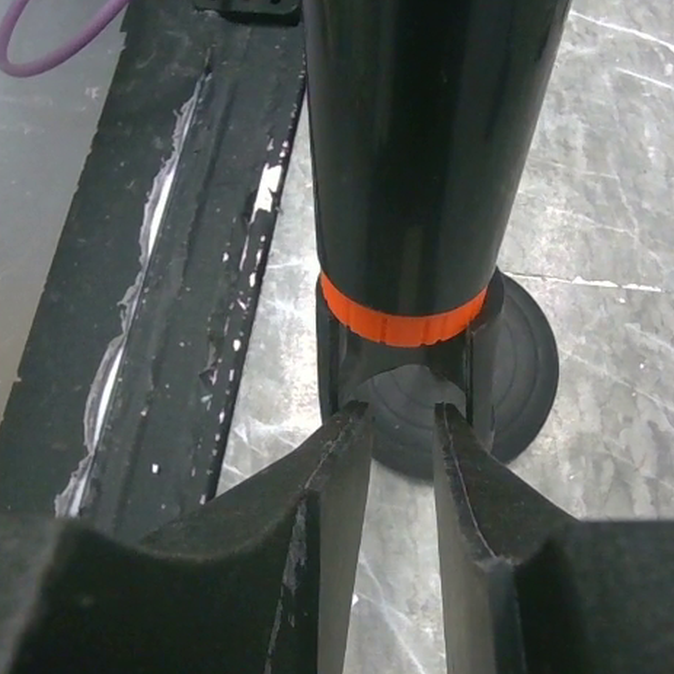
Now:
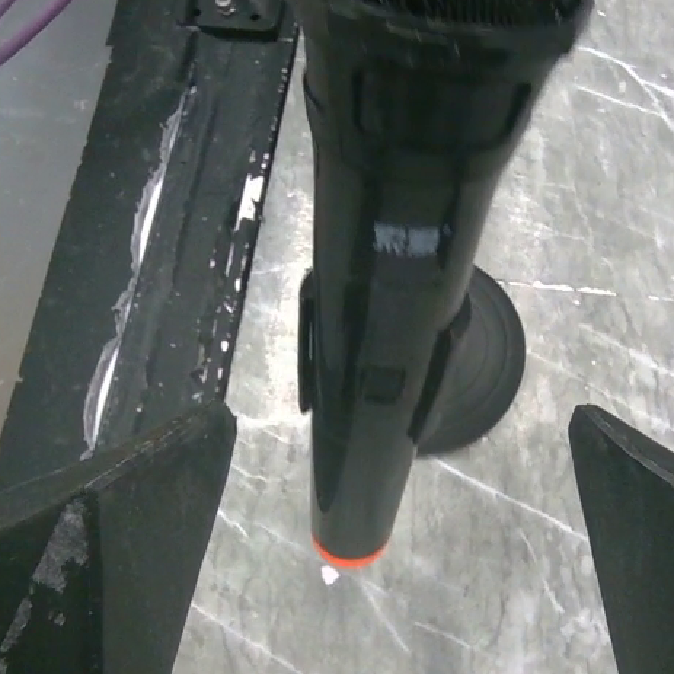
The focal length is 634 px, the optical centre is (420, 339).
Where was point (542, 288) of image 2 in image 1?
[583, 285]
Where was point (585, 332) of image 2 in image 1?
[632, 333]
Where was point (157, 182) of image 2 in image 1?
[170, 172]
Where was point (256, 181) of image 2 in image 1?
[274, 170]
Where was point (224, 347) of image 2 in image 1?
[236, 346]
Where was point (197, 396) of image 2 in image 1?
[206, 399]
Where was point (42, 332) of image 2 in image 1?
[44, 329]
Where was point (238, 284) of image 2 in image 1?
[252, 279]
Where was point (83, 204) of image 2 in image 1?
[91, 195]
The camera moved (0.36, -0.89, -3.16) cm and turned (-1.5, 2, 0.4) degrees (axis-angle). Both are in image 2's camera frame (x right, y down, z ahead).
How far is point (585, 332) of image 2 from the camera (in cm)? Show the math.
In image 1: (632, 333)
Lens distortion: small
Without the rotation = (632, 333) rotated by (1.5, -2, -0.4) degrees = (608, 315)
Disparity in x = 608 - 585 = 23 px
Pixels from centre = 608 - 420 = 188 px
Depth = (focal length * move right - pixels from centre * move ahead) / disparity = (634 * 0.36 - 188 * (-3.16)) / 23 = (228.24 - (-594.08)) / 23 = 822.32 / 23 = 35.8 cm
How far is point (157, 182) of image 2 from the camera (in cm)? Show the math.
In image 1: (170, 172)
Lens distortion: small
Without the rotation = (170, 172) rotated by (1.5, -2, -0.4) degrees = (141, 153)
Disparity in y = 153 - 182 = -29 px
Pixels from centre = 153 - 339 = -186 px
Depth = (focal length * move down - pixels from centre * move ahead) / disparity = (634 * (-0.89) - (-186) * (-3.16)) / (-29) = (-564.26 - 587.76) / (-29) = -1152.02 / (-29) = 39.7 cm
